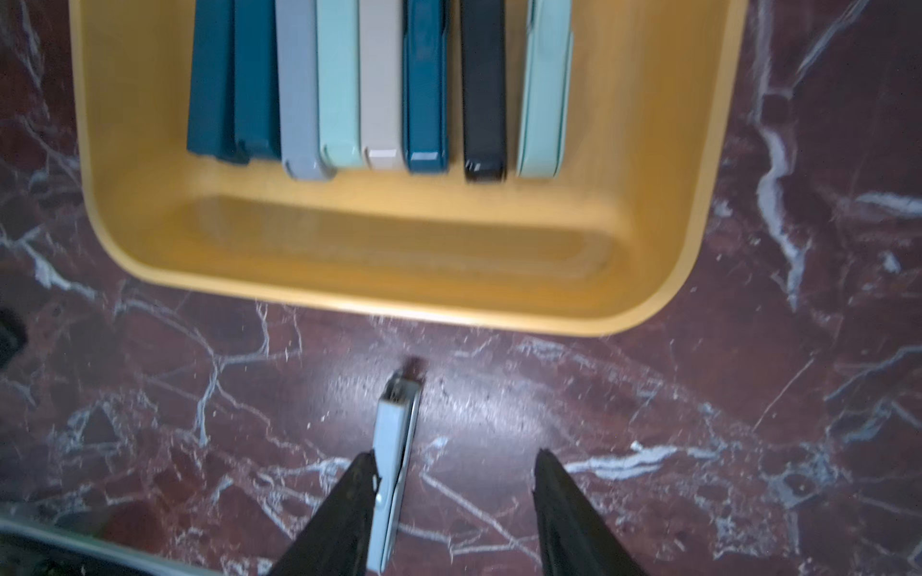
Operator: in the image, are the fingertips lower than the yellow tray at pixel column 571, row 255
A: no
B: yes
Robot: B
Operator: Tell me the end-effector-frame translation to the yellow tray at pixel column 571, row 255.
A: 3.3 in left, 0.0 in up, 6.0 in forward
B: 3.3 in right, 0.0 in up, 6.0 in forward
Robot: B
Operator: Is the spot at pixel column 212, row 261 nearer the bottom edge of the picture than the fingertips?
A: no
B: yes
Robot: A
